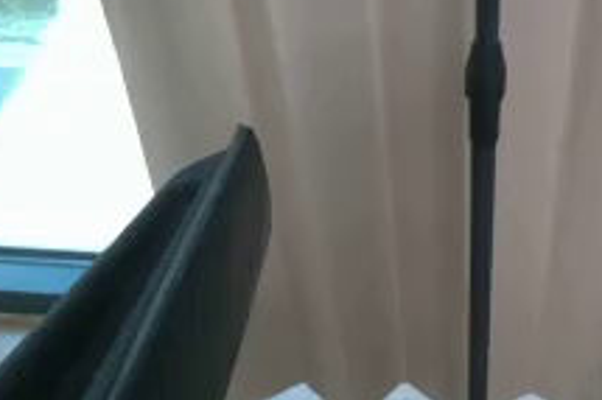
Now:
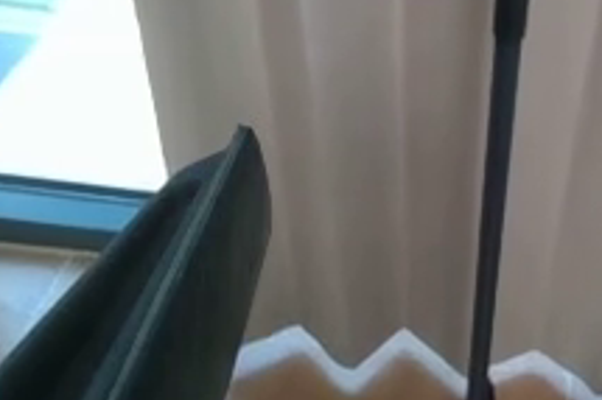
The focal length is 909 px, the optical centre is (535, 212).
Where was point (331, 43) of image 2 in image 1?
[316, 101]
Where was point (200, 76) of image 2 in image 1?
[187, 133]
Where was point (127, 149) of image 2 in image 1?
[119, 179]
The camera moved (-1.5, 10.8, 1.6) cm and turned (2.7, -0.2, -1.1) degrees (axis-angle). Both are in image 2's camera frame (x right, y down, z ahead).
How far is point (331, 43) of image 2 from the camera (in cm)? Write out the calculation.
Match in image 1: (316, 101)
Lens distortion: small
Corrected for the turn = (316, 101) rotated by (-2.7, 0.2, 1.1) degrees = (322, 140)
Disparity in y = 140 − 43 = 97 px
Pixels from centre = 140 − 212 = -72 px
Depth = (focal length × move down − pixels from centre × move ahead) ÷ disparity = (909 × 10.8 − (-72) × 1.6) ÷ 97 = (9817.2 − (-115.2)) ÷ 97 = 9932.4 ÷ 97 = 102.4 cm
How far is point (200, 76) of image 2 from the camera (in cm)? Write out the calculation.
Match in image 1: (187, 133)
Lens distortion: small
Corrected for the turn = (187, 133) rotated by (-2.7, 0.2, 1.1) degrees = (193, 169)
Disparity in y = 169 − 76 = 93 px
Pixels from centre = 169 − 212 = -43 px
Depth = (focal length × move down − pixels from centre × move ahead) ÷ disparity = (909 × 10.8 − (-43) × 1.6) ÷ 93 = (9817.2 − (-68.8)) ÷ 93 = 9886 ÷ 93 = 106.3 cm
